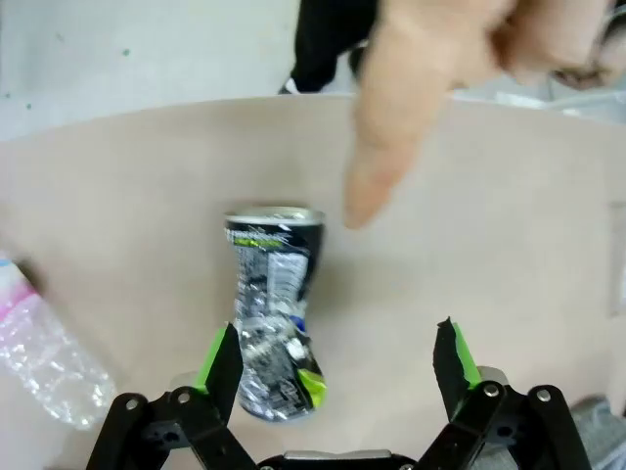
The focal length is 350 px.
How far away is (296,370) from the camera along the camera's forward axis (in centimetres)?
18.4

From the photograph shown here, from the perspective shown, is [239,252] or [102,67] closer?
[239,252]

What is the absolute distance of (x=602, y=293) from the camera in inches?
9.85

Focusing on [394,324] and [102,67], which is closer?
[394,324]

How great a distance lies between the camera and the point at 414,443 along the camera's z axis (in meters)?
0.244

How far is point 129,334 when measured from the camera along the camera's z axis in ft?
0.667

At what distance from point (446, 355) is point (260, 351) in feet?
0.305

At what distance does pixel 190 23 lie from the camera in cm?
82.7

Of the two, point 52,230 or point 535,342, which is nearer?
point 52,230

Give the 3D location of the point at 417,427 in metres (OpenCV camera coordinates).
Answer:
(0.079, 0.144, 0.242)

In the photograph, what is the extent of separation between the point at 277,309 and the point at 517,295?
0.183 meters

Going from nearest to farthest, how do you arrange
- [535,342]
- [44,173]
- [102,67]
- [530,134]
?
1. [44,173]
2. [530,134]
3. [535,342]
4. [102,67]

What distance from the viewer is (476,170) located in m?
0.215

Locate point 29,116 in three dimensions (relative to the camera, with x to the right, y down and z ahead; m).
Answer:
(-0.893, -0.392, 0.800)

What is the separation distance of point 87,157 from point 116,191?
31 millimetres

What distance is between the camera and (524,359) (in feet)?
0.808

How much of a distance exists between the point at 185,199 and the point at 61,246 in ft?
0.307

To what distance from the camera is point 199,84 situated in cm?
86.4

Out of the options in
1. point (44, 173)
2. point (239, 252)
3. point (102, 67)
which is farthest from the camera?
point (102, 67)

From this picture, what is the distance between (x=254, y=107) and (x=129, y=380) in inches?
7.74

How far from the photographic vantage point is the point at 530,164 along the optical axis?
0.721ft

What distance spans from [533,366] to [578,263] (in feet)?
0.312

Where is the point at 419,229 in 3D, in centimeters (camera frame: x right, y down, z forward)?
(6.5, -0.7, 21.6)
